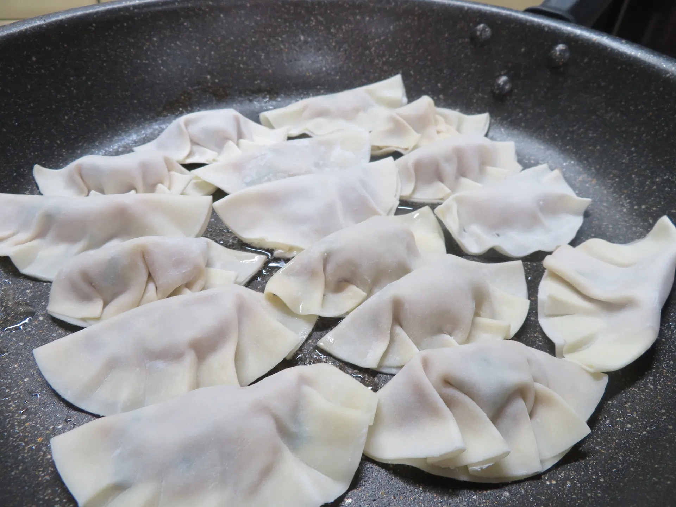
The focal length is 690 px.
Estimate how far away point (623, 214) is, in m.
0.292
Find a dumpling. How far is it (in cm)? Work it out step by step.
Location: (171, 349)
Edges: (45, 378), (315, 317)
Apparent size = √((315 − 45)² + (378 − 317)²) = 277 px
True size ≈ 8.7 cm
Depth = focal length × true size ÷ apparent size = 690 × 8.7 ÷ 277 = 21.7 cm
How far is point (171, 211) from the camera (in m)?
0.265
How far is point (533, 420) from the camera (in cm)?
20.5
